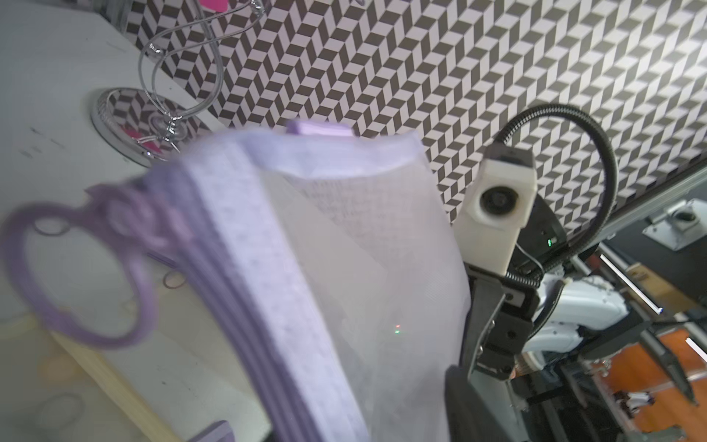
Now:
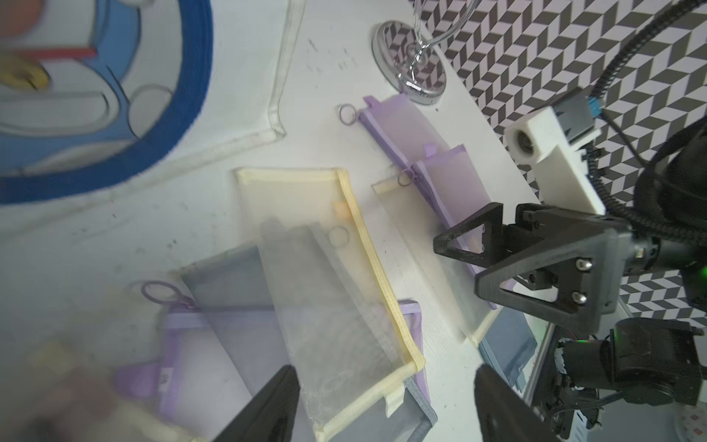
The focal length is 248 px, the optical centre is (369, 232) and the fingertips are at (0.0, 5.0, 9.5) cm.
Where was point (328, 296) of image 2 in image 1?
out of view
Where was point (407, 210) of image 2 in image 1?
[191, 316]
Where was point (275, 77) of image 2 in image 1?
out of view
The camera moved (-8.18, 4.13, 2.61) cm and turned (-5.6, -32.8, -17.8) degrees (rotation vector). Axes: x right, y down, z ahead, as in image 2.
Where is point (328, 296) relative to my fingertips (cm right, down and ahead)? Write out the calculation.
Match in image 1: out of view, so can't triangulate
Depth by eye: about 23.9 cm
Right of the camera: about -4.0 cm
Down from the camera: about 5.8 cm
Offset = (right, down, depth) - fingertips = (-4.0, 5.8, 23.9) - (0.0, 5.0, 9.5) = (-4.0, 0.8, 14.4) cm
Is that point where the fingertips would close? no
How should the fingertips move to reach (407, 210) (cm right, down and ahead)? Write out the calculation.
Match in image 1: (191, 316)
Lens distortion: small
Without the rotation = (191, 316) rotated by (5.6, 32.8, 17.8) degrees = (347, 250)
Parallax in x = 347 - 407 = -60 px
Pixels from centre = 347 - 369 = -22 px
Depth = (focal length * move right - pixels from centre * move ahead) / parallax = (248 * (-8.18) - (-22) * 2.61) / (-60) = (-2028.64 - (-57.42)) / (-60) = -1971.22 / (-60) = 32.9 cm
Right of the camera = (x - centre x) * depth / focal length = (407 - 369) * 32.9 / 248 = 5.0 cm
Down from the camera = (y - centre y) * depth / focal length = (210 - 232) * 32.9 / 248 = -2.9 cm
Offset = (right, down, depth) - fingertips = (5.0, -2.9, 32.9) - (0.0, 5.0, 9.5) = (5.0, -7.9, 23.4) cm
Is that point where the fingertips would close? no
